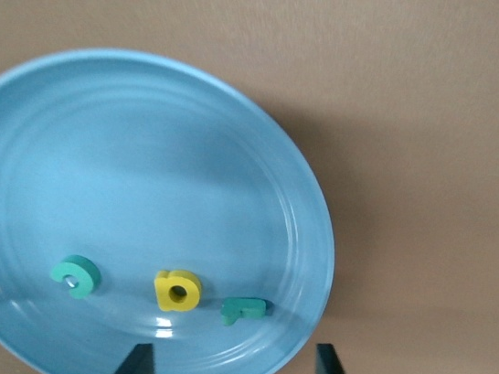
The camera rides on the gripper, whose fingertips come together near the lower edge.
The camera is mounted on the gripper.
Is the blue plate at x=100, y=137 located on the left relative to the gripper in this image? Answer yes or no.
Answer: Yes
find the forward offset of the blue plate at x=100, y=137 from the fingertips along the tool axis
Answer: 0.7 inches
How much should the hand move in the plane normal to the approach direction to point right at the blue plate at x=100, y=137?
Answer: Left by 2.6 inches, then up by 4.1 inches
